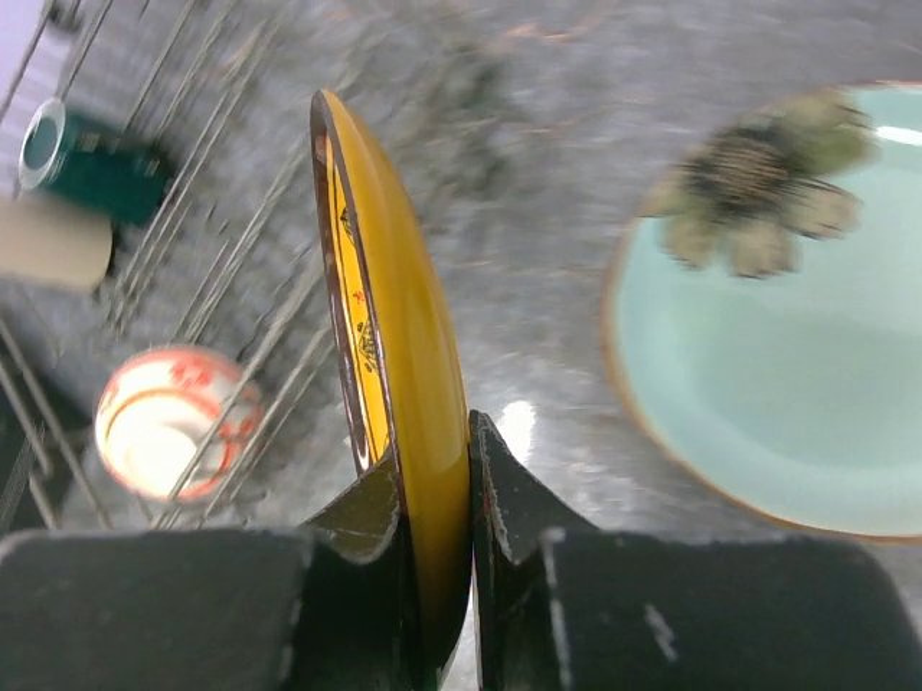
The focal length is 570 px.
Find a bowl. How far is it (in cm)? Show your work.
Location: (162, 403)
Edge pixels: (137, 492), (210, 351)
Size in the image = sqrt((210 - 137)**2 + (492 - 351)**2) = 159 px
True size ~ 10.5 cm
Distance from the camera = focal length * true size / size in the image = 570 * 10.5 / 159 = 37.6 cm
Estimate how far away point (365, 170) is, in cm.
10.7
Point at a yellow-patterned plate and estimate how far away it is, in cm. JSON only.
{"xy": [392, 323], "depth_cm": 9.4}
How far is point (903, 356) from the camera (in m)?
0.24
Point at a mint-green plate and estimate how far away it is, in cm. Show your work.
Location: (775, 382)
Edge pixels: (762, 117), (762, 513)
Size in the image = 513 - 117 = 396 px
True size ~ 18.6 cm
Distance from the camera = focal length * true size / size in the image = 570 * 18.6 / 396 = 26.8 cm
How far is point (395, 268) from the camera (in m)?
0.10
